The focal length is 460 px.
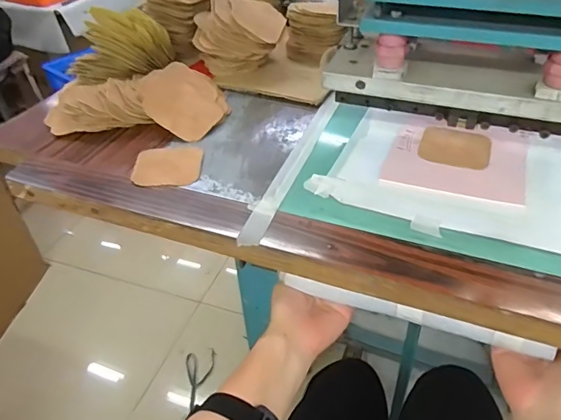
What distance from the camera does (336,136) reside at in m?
0.602

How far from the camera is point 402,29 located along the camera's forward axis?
0.459 m

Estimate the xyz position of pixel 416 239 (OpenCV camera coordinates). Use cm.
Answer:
(13.4, 2.9, 45.5)

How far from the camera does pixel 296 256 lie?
45.7 cm

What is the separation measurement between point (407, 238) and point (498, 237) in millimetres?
87

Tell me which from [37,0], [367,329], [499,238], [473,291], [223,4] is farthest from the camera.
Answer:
[37,0]

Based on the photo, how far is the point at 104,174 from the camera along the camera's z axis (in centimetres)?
55.3

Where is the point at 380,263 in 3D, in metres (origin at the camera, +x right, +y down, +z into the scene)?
(0.093, 0.050, 0.430)

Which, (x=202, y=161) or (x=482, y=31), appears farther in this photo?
(x=202, y=161)

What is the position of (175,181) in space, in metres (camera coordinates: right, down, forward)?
(-0.125, -0.033, 0.546)

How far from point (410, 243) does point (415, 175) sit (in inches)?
4.50

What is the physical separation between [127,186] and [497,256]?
40.0 cm

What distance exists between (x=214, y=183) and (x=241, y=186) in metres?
0.032

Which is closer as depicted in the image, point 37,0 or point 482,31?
point 482,31

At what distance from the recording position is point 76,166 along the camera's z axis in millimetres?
576

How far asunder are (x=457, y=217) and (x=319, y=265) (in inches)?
6.00

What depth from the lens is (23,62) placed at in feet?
5.125

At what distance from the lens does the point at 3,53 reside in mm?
1554

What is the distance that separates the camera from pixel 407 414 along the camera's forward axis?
0.590m

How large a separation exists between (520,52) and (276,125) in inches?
11.88

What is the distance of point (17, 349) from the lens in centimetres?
121.0

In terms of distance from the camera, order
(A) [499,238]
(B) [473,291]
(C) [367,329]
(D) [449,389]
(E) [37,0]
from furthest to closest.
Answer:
1. (E) [37,0]
2. (C) [367,329]
3. (D) [449,389]
4. (A) [499,238]
5. (B) [473,291]

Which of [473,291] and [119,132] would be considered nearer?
[473,291]
